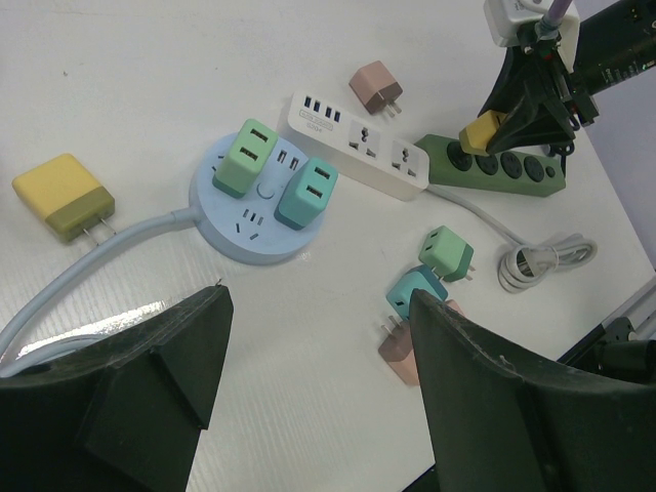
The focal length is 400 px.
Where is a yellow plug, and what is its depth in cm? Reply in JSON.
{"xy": [64, 195], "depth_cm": 25.0}
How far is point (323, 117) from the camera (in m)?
0.368
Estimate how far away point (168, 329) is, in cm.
9.8
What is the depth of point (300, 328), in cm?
33.0
